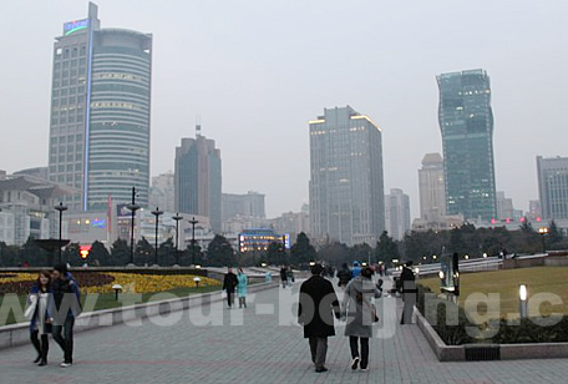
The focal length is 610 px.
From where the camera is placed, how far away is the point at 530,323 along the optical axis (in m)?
10.9

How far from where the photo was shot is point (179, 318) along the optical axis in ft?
62.2

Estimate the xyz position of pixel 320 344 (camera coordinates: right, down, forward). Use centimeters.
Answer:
(58, 240, 951)

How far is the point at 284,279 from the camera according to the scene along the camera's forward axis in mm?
41991

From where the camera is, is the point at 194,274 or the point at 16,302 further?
the point at 194,274

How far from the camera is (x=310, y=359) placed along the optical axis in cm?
1075

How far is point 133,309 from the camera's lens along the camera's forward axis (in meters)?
18.4

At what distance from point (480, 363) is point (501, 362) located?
15.1 inches

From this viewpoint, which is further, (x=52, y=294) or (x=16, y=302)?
(x=16, y=302)

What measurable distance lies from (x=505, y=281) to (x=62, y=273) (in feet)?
77.1

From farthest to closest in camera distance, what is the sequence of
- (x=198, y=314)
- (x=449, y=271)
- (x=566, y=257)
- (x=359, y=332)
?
1. (x=566, y=257)
2. (x=198, y=314)
3. (x=449, y=271)
4. (x=359, y=332)

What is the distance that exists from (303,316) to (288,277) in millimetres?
36870

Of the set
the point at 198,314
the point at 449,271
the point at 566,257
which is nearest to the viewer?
the point at 449,271

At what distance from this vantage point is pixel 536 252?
75.9 metres

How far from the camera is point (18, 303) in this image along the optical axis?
1901 centimetres

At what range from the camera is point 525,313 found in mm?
11551

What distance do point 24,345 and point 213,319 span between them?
6.48 metres

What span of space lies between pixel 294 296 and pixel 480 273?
14.7 meters

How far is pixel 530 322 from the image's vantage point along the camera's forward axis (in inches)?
431

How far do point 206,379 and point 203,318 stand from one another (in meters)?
10.6

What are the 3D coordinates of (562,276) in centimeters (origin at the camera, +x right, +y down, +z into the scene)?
(1265, 382, 2725)

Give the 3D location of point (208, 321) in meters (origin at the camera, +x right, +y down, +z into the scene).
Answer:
(-2.26, 3.88, 18.27)
